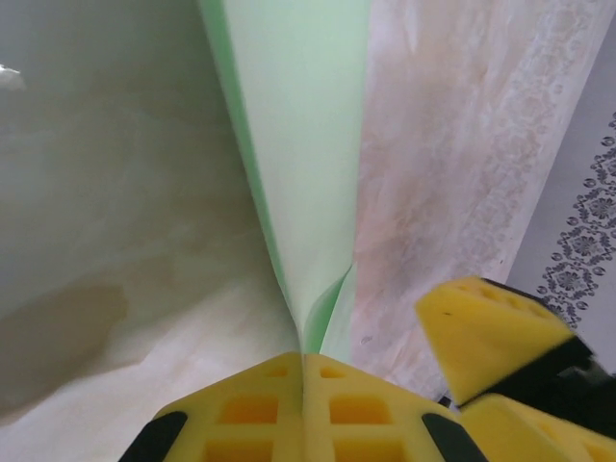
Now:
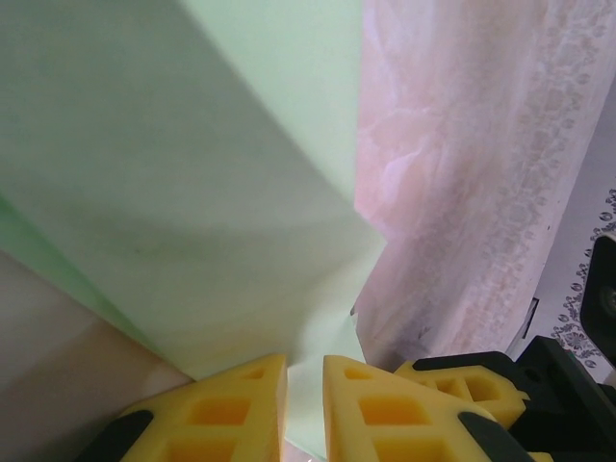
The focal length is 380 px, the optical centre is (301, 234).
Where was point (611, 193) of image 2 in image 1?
[562, 236]
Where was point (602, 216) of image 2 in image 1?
[553, 256]
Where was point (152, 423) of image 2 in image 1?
on the gripper
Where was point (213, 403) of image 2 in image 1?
on the gripper
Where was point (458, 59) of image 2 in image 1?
[400, 105]
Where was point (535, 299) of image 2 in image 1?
hidden
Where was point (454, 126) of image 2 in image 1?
[397, 160]
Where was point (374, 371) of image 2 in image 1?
on the gripper
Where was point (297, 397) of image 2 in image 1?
hidden
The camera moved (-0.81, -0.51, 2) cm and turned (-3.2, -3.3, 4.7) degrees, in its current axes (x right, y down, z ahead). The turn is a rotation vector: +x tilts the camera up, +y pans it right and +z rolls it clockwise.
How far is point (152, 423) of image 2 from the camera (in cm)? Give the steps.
Match in image 1: it moves with the camera, so can't triangulate
Depth by eye ≈ 6.0 cm
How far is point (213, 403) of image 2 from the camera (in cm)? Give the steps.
Match in image 1: it moves with the camera, so can't triangulate
Depth by eye ≈ 7.1 cm
